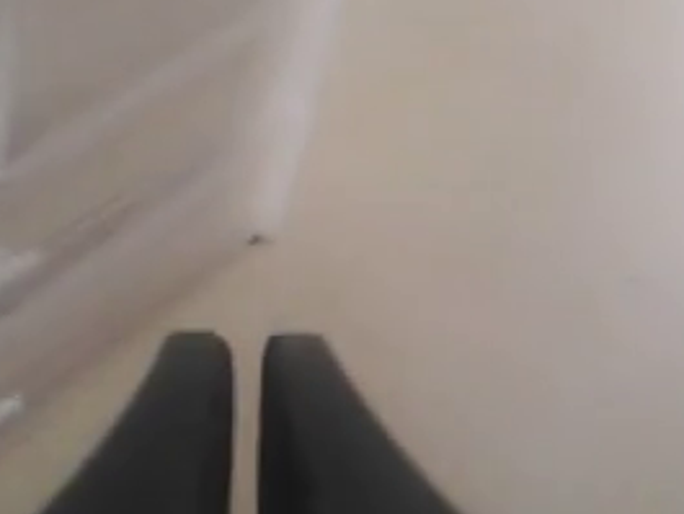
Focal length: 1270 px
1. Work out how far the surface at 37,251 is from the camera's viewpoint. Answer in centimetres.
39.4 centimetres
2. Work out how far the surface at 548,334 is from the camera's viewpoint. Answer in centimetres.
52.4 centimetres
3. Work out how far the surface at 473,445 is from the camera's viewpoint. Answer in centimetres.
48.4 centimetres
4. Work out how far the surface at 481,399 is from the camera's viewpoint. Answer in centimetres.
49.8 centimetres
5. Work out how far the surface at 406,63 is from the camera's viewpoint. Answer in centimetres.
62.0 centimetres
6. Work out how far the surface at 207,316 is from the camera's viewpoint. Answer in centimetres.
50.5 centimetres
